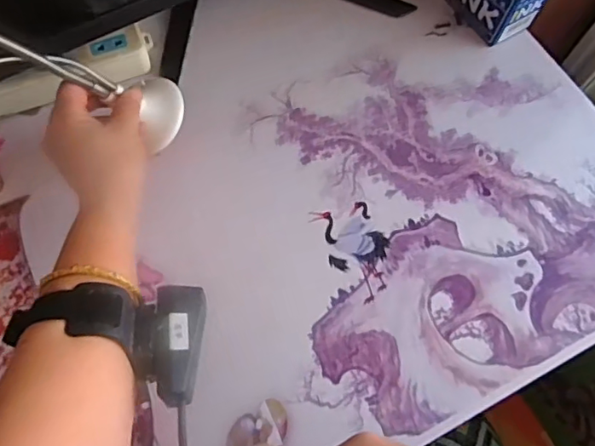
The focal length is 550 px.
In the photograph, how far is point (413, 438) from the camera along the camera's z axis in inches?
16.67

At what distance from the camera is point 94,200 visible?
0.373 metres

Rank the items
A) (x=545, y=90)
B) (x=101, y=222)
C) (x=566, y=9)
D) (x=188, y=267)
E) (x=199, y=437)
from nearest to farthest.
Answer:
(x=101, y=222) → (x=199, y=437) → (x=188, y=267) → (x=545, y=90) → (x=566, y=9)

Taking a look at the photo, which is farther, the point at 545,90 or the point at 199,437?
the point at 545,90

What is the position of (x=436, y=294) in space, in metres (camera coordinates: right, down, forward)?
(0.111, 0.057, 0.456)

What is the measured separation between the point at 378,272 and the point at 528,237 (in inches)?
5.06

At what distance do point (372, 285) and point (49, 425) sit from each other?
26.5 cm

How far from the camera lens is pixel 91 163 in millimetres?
373

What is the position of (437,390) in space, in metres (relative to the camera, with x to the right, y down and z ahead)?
(0.104, 0.124, 0.432)

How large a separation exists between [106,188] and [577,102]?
0.420 metres

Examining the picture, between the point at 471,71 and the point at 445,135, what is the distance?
75mm

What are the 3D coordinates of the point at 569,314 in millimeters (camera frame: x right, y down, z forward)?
(213, 71, 454)

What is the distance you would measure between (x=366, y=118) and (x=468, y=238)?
139mm

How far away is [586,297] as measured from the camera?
1.504ft

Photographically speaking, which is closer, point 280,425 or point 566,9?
point 280,425

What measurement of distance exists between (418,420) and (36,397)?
0.272 meters

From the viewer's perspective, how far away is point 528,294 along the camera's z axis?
1.500 ft

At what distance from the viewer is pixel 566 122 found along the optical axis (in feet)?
1.657

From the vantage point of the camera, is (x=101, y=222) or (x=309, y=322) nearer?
(x=101, y=222)

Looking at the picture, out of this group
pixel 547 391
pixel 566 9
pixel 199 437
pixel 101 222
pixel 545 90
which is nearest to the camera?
pixel 101 222

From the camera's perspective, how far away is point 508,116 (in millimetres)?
506

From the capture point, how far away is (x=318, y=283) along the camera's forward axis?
0.457 metres

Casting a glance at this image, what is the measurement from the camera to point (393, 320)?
1.468 feet
